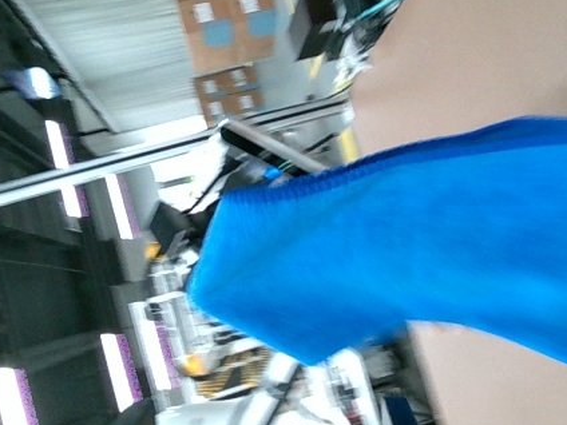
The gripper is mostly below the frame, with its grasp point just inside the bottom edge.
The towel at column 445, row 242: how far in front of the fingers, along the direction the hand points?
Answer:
6.5 centimeters
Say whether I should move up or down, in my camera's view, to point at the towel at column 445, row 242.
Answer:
up
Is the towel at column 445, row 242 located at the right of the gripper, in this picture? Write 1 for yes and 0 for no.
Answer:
1
